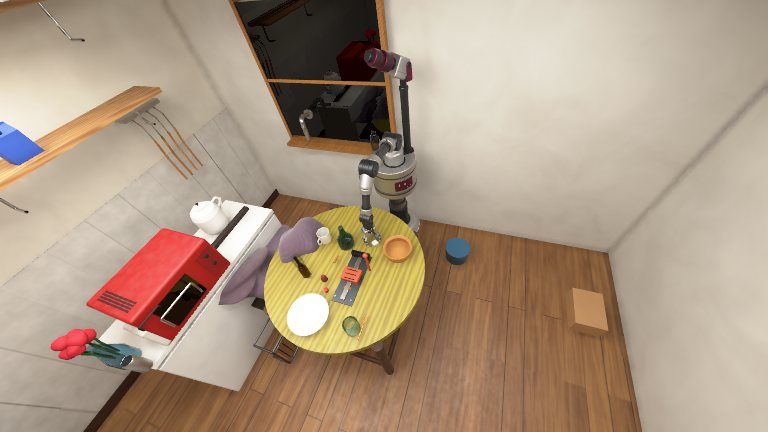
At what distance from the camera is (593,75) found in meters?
1.507

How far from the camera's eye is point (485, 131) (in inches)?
77.31

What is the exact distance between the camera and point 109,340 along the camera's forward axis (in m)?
1.577

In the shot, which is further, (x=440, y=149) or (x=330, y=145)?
(x=330, y=145)

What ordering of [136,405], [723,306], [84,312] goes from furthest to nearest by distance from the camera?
[136,405] → [84,312] → [723,306]

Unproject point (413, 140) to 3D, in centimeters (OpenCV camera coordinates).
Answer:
(24.2, -62.0, 222.6)

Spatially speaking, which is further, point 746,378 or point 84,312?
point 84,312

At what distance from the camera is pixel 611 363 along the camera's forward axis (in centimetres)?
194.0

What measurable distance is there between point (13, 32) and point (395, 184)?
2.208 metres

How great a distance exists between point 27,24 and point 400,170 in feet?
7.176

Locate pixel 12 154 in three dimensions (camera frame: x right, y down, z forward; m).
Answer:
(-1.731, -0.287, 1.263)

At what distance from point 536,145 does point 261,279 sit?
7.094ft

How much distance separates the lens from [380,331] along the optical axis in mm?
1549

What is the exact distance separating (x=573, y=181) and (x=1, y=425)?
4.014m

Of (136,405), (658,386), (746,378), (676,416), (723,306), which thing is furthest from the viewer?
(136,405)

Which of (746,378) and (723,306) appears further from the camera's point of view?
(723,306)

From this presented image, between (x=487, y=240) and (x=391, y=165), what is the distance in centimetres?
140.4

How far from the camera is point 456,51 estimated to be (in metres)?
1.634

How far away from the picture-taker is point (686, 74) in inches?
54.30

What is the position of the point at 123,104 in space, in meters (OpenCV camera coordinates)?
(-1.552, -0.664, 1.615)

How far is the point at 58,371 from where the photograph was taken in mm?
1807

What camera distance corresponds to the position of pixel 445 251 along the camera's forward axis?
8.828 feet

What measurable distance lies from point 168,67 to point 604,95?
3.034m
